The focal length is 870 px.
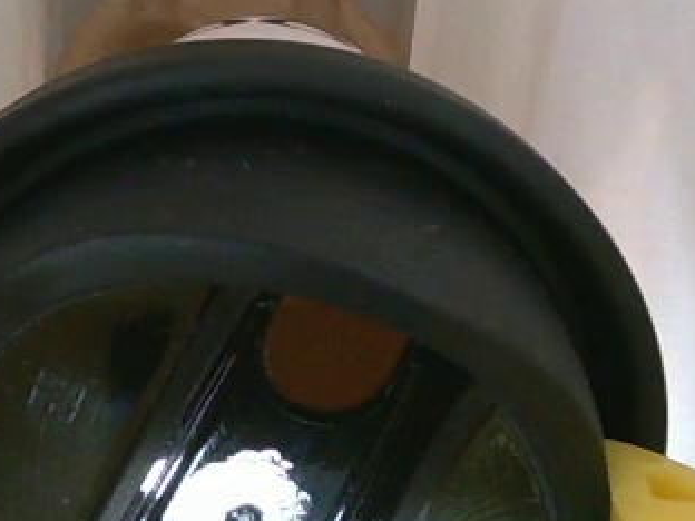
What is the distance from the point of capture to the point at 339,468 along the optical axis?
0.264 ft

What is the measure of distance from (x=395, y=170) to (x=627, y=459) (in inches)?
1.40

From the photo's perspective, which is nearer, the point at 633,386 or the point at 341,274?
the point at 341,274

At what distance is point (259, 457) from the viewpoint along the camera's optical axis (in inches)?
3.15

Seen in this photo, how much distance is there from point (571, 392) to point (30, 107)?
2.10 inches

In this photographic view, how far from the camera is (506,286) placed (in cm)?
7.8

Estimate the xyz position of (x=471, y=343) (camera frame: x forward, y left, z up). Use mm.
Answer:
(70, -9, -6)

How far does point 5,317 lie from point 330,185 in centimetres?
2.9

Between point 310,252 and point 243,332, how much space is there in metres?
0.011

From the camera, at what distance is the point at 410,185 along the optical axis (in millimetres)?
81

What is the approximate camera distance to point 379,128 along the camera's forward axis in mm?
82

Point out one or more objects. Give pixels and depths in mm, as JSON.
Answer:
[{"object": "takeout coffee", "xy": [241, 395], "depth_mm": 77}]

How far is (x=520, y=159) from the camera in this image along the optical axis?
85mm

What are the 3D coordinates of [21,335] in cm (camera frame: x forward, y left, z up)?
(6.9, 2.6, -0.6)

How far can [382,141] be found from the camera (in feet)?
0.270

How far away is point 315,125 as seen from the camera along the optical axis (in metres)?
0.082
